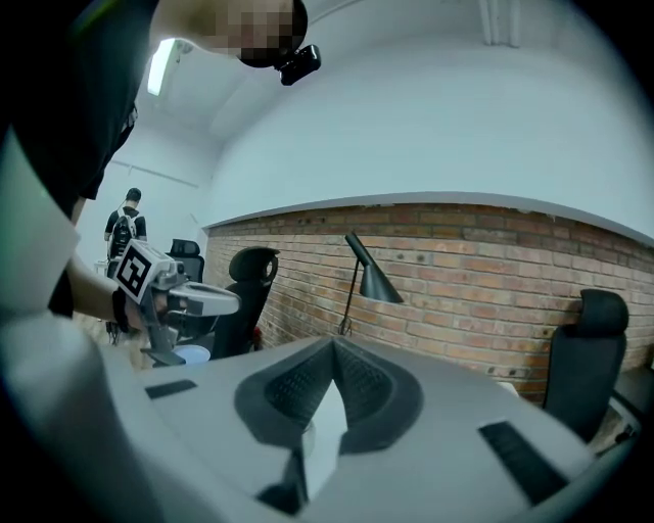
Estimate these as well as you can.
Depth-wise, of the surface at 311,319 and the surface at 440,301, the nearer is the surface at 440,301.
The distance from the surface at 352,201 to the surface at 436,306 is 58.7 cm.
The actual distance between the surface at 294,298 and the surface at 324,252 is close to 35.6 cm.
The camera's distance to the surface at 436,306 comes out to 53.5 cm.
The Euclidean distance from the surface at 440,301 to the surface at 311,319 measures 66.9 cm.
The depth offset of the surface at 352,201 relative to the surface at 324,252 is -16.8 cm.
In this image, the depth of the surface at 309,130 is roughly 88.4 cm.
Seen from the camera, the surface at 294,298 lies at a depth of 94.8 cm.
